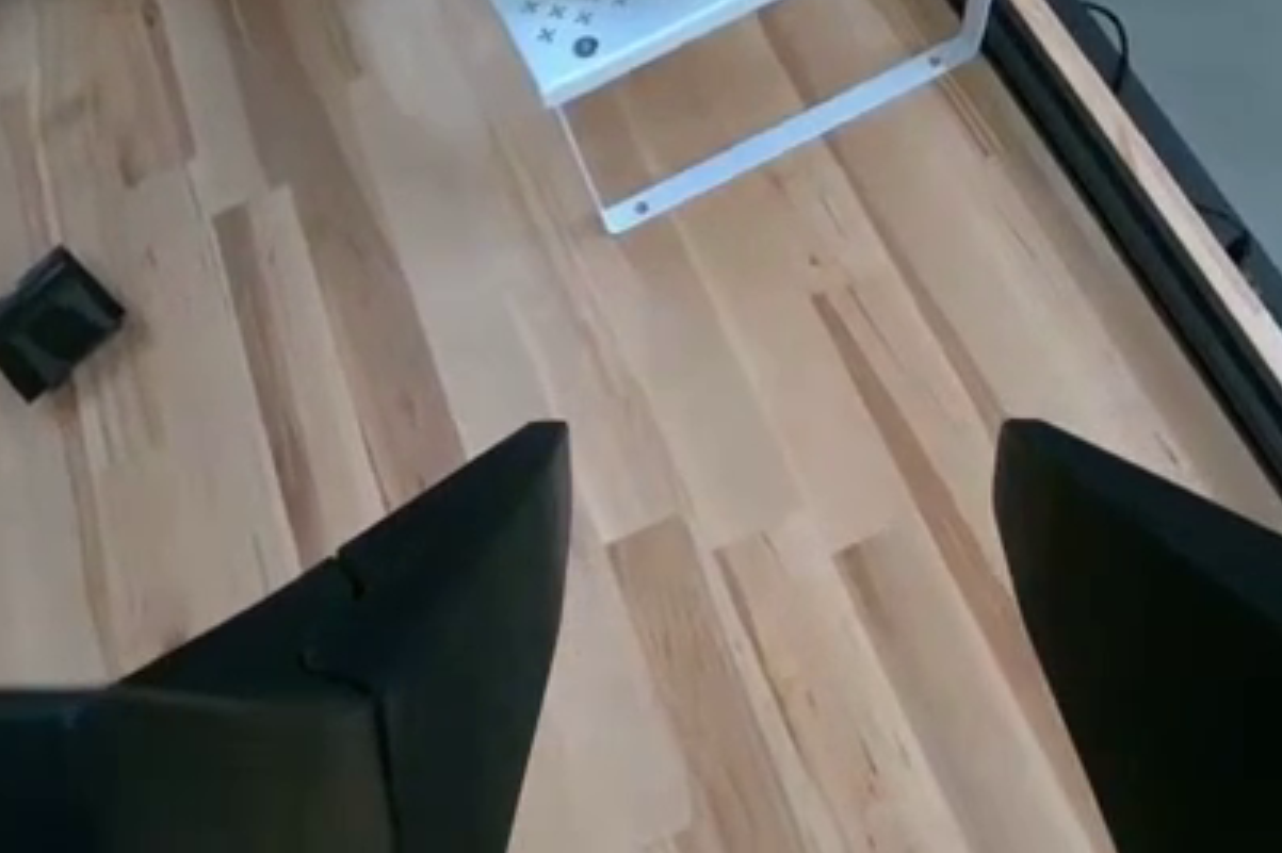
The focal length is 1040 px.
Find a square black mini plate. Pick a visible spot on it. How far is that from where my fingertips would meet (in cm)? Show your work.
Where the fingertips would meet: at (801, 456), depth ≈ 10.9 cm
Square black mini plate: at (59, 314), depth ≈ 52.0 cm
Ahead = object depth - fingertip depth = 52.0 - 10.9 = 41.1 cm
Right of the fingertips ≈ -33.5 cm
Down from the fingertips ≈ -0.1 cm
Distance = √(ahead² + right² + down²) = √(41.1² + (-33.5)² + (-0.1)²) = 53.0 cm
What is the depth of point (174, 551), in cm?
48.1
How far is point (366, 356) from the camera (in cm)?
51.1
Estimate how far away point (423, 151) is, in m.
0.55
